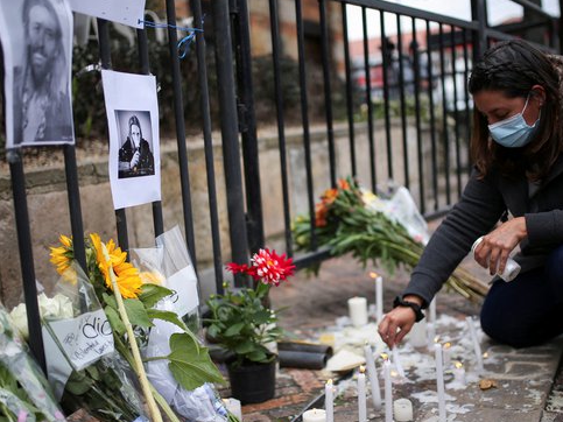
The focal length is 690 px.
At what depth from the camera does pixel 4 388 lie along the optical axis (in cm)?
143

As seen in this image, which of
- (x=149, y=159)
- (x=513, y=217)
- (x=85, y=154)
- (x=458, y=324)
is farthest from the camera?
(x=85, y=154)

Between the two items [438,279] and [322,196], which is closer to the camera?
[438,279]

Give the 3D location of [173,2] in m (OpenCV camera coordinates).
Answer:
(-0.35, -0.68, 2.28)

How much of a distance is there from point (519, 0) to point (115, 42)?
2.98m

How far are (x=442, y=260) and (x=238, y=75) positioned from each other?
1.04 meters

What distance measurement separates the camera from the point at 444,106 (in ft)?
14.6

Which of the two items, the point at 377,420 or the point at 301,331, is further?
the point at 301,331

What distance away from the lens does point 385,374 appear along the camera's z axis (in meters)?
2.12

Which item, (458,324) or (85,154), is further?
(85,154)

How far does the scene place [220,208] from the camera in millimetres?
4633

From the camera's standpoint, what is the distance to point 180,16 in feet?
17.9

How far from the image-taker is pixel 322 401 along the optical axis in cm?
241

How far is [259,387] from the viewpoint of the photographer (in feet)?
7.81

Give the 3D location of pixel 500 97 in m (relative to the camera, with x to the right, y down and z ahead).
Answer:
(0.68, -0.35, 2.14)

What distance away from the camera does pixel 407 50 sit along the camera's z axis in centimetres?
1400

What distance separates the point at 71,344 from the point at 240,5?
152cm

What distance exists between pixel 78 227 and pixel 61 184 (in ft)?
4.61

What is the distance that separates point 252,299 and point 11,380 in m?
0.96

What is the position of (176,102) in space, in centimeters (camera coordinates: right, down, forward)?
(-35, -36, 232)

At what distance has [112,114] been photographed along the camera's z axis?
1.85 metres

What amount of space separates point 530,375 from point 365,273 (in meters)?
2.12

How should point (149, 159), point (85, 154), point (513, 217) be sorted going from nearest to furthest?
point (149, 159), point (513, 217), point (85, 154)
